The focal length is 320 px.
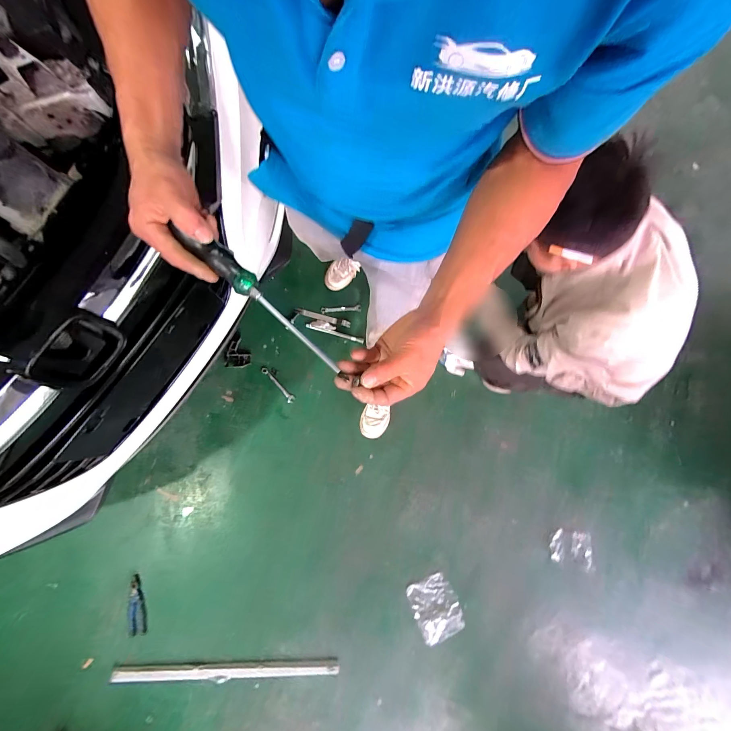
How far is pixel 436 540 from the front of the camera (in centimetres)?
122.2

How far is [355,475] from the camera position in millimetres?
1269

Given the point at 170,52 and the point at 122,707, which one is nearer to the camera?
the point at 170,52

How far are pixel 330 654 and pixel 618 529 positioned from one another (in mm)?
1179

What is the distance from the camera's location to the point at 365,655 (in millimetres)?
1146

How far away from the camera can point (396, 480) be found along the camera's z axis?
1267mm

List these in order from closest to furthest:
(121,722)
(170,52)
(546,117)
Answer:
(546,117) → (170,52) → (121,722)

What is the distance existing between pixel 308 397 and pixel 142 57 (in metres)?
1.076

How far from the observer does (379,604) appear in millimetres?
1187

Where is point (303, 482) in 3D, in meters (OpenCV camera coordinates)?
(-0.239, 0.451, 1.238)

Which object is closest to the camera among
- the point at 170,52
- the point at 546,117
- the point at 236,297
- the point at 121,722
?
the point at 546,117

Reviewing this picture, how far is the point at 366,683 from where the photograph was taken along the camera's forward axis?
3.713 feet

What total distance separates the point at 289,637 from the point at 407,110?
1525 mm

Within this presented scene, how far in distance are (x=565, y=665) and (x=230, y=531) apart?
1.341 meters

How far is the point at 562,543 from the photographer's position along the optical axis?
1.240 meters

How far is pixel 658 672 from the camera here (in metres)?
1.141

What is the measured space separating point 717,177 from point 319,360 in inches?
80.92

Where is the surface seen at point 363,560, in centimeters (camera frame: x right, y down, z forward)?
(-0.7, 74.6, 122.3)

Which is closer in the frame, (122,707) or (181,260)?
(181,260)

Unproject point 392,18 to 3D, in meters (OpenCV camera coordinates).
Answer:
(0.015, -0.196, 0.181)

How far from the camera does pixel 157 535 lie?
1186 mm

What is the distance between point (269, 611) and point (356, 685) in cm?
39.5

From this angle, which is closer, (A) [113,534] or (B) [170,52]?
(B) [170,52]
